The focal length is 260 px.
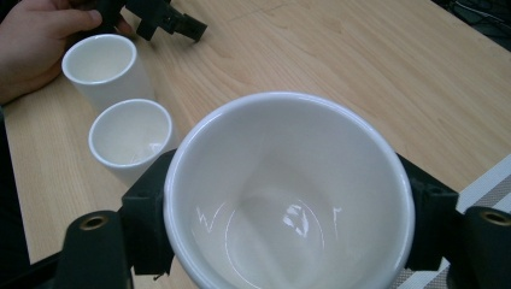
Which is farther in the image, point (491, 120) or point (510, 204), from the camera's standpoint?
point (491, 120)

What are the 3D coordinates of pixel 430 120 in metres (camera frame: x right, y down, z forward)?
(0.201, -0.027, 0.298)

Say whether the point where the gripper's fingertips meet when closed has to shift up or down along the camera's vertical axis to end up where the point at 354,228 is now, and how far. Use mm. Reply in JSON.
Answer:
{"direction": "down", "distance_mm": 21}

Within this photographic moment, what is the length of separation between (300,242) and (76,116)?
0.290 metres

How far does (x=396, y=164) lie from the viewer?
0.075 metres

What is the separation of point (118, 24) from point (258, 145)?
301 millimetres

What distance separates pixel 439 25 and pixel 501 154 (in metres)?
0.215

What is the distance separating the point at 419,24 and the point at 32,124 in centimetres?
51.6

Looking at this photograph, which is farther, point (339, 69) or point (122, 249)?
point (339, 69)

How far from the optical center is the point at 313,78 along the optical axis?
32.3 centimetres

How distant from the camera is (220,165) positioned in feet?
0.301

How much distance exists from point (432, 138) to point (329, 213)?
25.4 centimetres

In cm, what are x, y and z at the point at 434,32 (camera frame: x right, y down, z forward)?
(26.0, -16.1, 37.6)

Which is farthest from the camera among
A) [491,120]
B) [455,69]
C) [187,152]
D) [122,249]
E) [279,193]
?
[455,69]

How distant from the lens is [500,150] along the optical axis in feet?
0.923

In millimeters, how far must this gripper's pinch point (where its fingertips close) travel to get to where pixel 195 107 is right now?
203

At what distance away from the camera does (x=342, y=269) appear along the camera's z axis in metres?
0.081

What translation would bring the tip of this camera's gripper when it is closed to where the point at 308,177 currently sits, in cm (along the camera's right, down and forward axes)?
(1.2, 0.6, -1.3)

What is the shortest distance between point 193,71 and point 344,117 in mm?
273

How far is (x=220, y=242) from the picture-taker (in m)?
0.094

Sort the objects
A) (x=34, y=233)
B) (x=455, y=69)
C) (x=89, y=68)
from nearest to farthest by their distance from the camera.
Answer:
(x=34, y=233), (x=89, y=68), (x=455, y=69)

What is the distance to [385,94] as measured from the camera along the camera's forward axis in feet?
1.033

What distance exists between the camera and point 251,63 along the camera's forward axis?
1.093ft

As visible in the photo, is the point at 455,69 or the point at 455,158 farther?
the point at 455,69

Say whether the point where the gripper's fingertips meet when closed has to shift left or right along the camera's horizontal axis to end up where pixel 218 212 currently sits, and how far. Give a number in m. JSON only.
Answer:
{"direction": "left", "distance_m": 0.022}

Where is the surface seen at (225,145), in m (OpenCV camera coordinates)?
(-0.010, 0.000, 0.089)

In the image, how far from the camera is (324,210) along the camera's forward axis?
0.318ft
